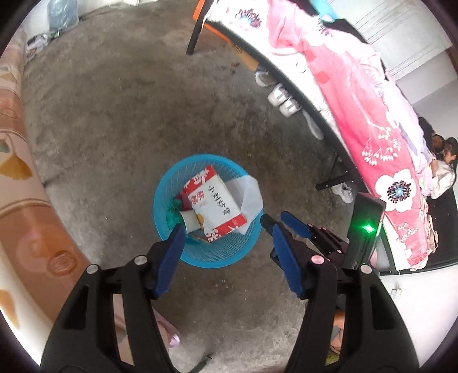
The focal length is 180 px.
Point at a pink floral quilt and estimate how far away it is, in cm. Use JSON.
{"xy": [358, 95], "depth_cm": 42.6}
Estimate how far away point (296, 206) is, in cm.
78.3
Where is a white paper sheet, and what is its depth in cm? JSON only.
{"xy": [252, 195], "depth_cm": 44.0}
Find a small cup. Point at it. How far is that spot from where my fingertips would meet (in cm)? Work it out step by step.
Where the fingertips would meet: pixel (230, 228), depth ≈ 13.1 cm
Small cup: pixel (190, 219), depth ≈ 47.0 cm
Forward = object depth - fingertip depth = 47.0 - 13.1 = 33.9 cm
Right of the fingertips ≈ -10.9 cm
Down from the fingertips ≈ 6.7 cm
Straight-line distance = √(forward² + right² + down²) = √(33.9² + (-10.9)² + 6.7²) = 36.2 cm
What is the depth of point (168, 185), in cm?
38.3
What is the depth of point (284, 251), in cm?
9.5
